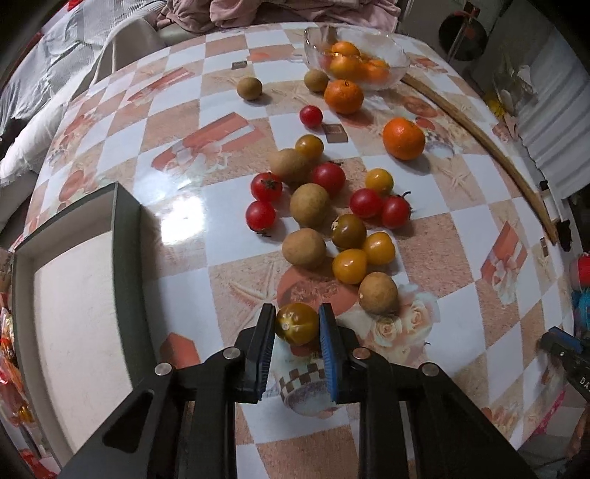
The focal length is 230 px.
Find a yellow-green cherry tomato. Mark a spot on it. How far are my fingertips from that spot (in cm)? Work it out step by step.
Where the fingertips would meet: pixel (296, 310), depth ≈ 13.1 cm
Yellow-green cherry tomato: pixel (297, 323), depth ≈ 10.9 cm
Ahead = object depth − fingertip depth = 10.9 − 13.1 = -2.2 cm
Right of the fingertips ≈ 0.0 cm
Down from the fingertips ≈ 0.1 cm
Distance = √(ahead² + right² + down²) = √((-2.2)² + 0.0² + 0.1²) = 2.2 cm
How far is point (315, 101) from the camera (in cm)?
18.9
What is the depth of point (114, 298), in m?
0.096
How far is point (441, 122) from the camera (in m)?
0.196
